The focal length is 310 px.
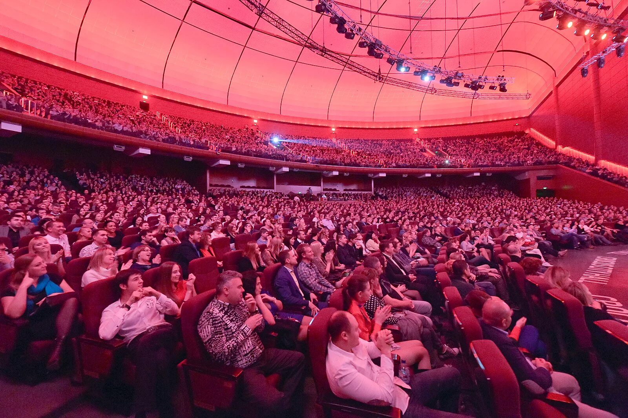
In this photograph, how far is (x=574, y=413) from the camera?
134 cm

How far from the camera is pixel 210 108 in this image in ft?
57.2

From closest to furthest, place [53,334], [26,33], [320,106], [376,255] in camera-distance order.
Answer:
1. [53,334]
2. [376,255]
3. [26,33]
4. [320,106]

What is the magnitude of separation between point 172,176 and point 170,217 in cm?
923

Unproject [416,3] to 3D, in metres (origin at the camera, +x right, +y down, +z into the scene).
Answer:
(4.68, -9.38, 13.97)

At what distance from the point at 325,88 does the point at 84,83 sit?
12.9 meters

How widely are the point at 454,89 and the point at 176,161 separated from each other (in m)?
18.2

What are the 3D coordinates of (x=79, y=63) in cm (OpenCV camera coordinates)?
(-978, -607, 1279)

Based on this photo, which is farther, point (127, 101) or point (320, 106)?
point (320, 106)

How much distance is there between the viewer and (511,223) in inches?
324

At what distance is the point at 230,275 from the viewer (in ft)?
6.11

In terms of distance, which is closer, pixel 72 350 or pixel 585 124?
pixel 72 350

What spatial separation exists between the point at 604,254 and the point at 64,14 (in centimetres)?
1888

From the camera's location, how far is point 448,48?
1723 centimetres

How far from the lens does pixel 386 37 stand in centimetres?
1612

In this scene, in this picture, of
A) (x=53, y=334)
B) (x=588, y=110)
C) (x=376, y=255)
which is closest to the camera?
(x=53, y=334)

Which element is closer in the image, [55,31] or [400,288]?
[400,288]

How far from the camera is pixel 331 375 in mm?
1427

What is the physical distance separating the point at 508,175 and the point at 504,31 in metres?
8.97

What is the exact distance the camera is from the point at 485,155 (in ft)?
66.9

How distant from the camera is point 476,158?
20.2 metres

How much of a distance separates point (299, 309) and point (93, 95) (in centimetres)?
1534

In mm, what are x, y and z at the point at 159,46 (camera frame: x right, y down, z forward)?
(-7208, -7585, 14328)
